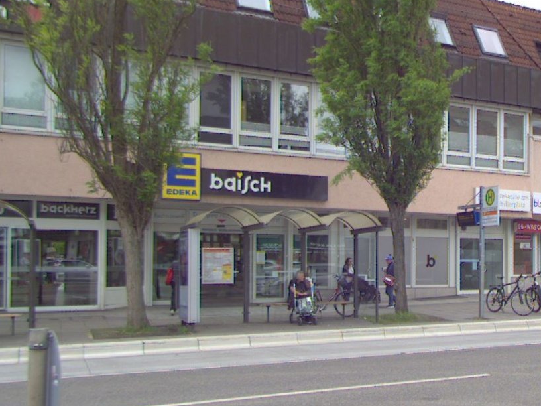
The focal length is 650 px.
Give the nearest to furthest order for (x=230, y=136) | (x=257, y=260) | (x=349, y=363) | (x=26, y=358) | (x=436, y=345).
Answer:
(x=349, y=363), (x=436, y=345), (x=26, y=358), (x=230, y=136), (x=257, y=260)

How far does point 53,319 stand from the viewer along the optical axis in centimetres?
1726

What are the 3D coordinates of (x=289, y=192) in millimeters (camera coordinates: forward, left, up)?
(20935, -634, 319)

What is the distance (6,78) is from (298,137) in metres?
8.11

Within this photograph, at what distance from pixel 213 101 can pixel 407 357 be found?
12.9 m

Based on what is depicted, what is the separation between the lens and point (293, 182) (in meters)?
21.0

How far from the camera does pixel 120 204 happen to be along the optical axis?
15219 millimetres

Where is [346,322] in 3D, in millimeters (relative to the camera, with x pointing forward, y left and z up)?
(15069, -1757, -2668)

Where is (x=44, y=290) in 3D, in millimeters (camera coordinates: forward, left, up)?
(22774, 7039, -2757)

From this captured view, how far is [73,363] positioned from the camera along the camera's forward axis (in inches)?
416

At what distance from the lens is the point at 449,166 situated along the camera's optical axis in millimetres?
22850

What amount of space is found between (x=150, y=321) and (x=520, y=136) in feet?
51.8

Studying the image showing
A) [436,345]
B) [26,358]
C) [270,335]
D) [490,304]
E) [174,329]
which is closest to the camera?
[436,345]

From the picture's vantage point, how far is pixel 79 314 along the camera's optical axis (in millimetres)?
18190

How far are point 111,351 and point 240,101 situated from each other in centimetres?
1118

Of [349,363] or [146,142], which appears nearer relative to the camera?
[349,363]

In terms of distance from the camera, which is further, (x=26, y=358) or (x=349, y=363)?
(x=26, y=358)

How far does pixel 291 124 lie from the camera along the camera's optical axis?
26590mm

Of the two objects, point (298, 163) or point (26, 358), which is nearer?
point (26, 358)

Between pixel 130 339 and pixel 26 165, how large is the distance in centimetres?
801

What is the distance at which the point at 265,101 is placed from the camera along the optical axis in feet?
69.5

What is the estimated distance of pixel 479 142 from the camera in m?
23.7

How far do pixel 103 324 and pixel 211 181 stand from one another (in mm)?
5870
